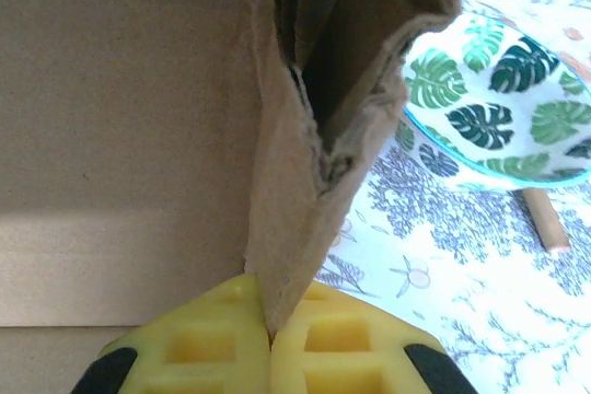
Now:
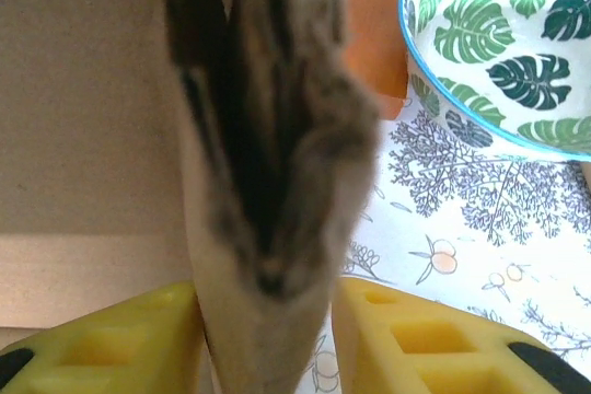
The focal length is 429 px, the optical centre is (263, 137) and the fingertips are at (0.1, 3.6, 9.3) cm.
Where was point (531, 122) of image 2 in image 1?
[483, 159]
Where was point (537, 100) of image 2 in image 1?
[488, 141]
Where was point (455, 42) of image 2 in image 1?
[419, 90]
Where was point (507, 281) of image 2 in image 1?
[472, 295]
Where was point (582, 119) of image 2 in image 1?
[524, 158]
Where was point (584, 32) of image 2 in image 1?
[522, 87]
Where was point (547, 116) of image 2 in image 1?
[496, 155]
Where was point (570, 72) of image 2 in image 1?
[513, 119]
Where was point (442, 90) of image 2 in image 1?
[417, 125]
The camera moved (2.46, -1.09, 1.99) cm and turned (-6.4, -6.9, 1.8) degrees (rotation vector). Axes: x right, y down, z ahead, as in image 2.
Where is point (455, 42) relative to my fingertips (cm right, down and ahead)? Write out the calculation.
In image 1: (419, 90)
Lens distortion: small
Without the rotation = (419, 90) rotated by (6.4, 6.9, -1.8) degrees = (482, 31)
Shift in x = 482 - 455 = 27 px
Pixels from centre = 482 - 263 = 219 px
Depth = (focal length · move right - pixels from centre · move ahead) / shift = (429 · 2.46 - 219 · 1.99) / 27 = (1055.34 - 435.81) / 27 = 619.53 / 27 = 22.9 cm
Right of the camera = (x - centre x) · depth / focal length = (455 - 263) · 22.9 / 429 = 10.2 cm
Down from the camera = (y - centre y) · depth / focal length = (42 - 137) · 22.9 / 429 = -5.1 cm
From the fingertips = (right, down, depth) - fingertips = (10.2, -5.1, 22.9) - (0.1, 3.6, 9.3) = (10.1, -8.7, 13.6) cm
Between the fingers? no
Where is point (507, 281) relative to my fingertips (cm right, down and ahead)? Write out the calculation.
In image 1: (472, 295)
Lens distortion: small
Without the rotation = (472, 295) rotated by (6.4, 6.9, -1.8) degrees = (536, 244)
Shift in y = 244 - 281 = -37 px
Pixels from centre = 244 - 137 = 107 px
Depth = (focal length · move down - pixels from centre · move ahead) / shift = (429 · (-1.09) - 107 · 1.99) / (-37) = (-467.61 - 212.93) / (-37) = -680.54 / (-37) = 18.4 cm
Right of the camera ≈ 10.6 cm
Down from the camera ≈ 6.3 cm
From the fingertips = (right, down, depth) - fingertips = (10.6, 6.3, 18.4) - (0.1, 3.6, 9.3) = (10.5, 2.7, 9.1) cm
Between the fingers? no
